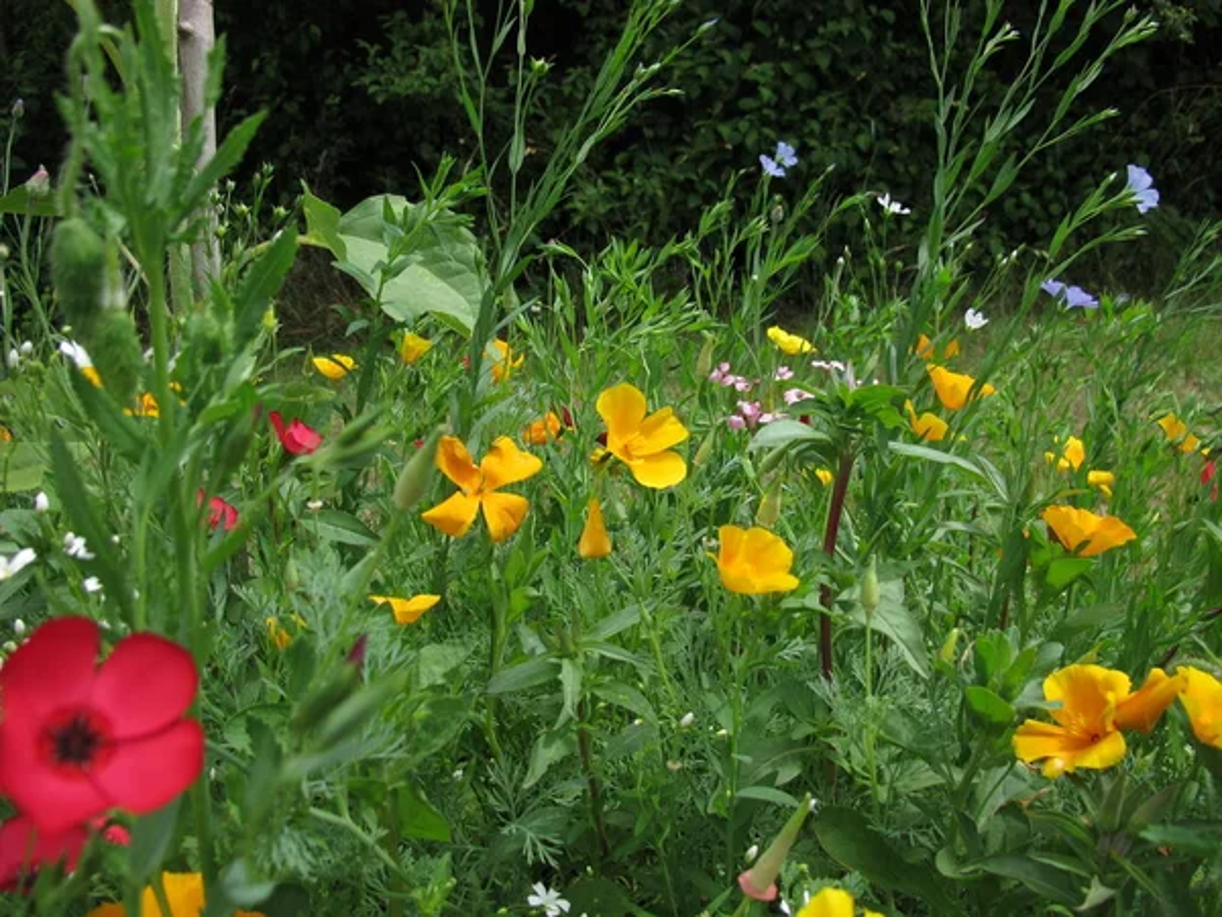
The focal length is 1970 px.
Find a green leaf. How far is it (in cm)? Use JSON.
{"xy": [1035, 877], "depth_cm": 77.1}
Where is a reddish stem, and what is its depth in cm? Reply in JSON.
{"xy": [829, 551], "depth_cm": 93.1}
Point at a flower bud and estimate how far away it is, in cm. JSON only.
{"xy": [774, 856], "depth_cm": 68.0}
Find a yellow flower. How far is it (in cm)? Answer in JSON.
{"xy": [483, 488], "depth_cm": 88.8}
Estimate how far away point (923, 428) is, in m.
1.029
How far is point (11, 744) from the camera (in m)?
0.572
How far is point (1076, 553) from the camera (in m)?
0.904
